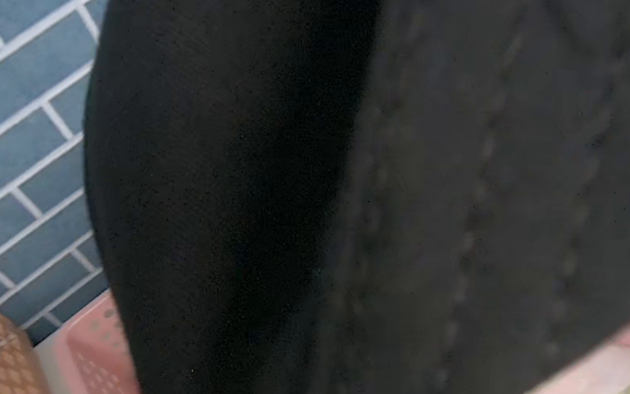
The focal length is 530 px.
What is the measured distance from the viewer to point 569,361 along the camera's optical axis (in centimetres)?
5.8

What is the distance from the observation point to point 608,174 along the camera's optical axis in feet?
0.183

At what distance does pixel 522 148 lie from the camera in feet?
0.188

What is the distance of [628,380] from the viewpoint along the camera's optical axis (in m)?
0.358

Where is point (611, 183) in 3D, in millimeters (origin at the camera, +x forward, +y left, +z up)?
(56, -30, 1)

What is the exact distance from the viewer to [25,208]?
0.472 m

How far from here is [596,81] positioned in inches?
2.22

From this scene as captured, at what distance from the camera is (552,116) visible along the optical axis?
2.24 inches

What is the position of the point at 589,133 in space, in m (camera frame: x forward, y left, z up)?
(0.056, -0.028, 0.005)

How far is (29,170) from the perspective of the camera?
0.460 meters

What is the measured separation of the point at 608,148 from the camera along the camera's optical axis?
2.20 inches
